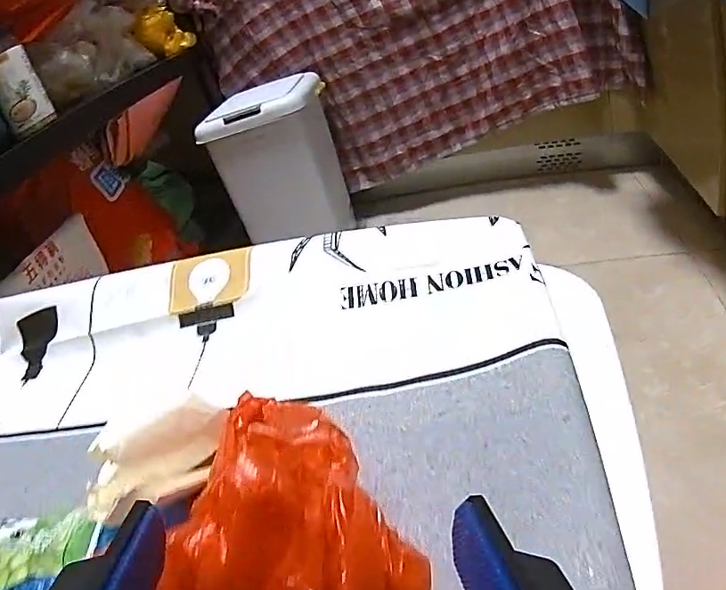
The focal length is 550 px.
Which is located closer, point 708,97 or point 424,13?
point 708,97

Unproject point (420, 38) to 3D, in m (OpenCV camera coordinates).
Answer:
(0.115, -0.476, 0.934)

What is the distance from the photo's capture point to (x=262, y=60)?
0.99 metres

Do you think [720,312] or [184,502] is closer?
[184,502]

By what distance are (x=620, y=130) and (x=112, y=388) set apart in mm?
1049

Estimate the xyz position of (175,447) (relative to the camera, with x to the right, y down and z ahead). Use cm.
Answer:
(-7.5, 6.0, 20.5)

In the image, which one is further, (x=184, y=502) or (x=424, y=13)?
(x=424, y=13)

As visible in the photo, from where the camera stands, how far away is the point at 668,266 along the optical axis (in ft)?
2.56

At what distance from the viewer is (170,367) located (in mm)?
323

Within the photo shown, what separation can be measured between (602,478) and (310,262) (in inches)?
8.84

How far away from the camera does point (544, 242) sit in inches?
36.16

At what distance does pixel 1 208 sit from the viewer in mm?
599

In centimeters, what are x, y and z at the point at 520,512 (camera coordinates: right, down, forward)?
(5.7, 7.4, 17.7)

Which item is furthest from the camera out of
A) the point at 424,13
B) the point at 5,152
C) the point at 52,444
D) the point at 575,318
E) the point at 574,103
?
the point at 574,103

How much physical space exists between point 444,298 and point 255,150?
648 millimetres

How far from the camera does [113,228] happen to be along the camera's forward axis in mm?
746

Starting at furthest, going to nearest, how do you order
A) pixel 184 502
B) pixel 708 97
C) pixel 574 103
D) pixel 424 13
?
pixel 574 103, pixel 424 13, pixel 708 97, pixel 184 502

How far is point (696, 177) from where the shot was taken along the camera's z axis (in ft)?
2.48

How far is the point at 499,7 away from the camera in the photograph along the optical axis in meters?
0.88

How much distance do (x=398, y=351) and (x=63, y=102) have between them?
0.69m

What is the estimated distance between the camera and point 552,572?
0.08 m

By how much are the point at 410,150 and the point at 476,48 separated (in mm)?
244

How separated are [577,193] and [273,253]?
2.802 feet
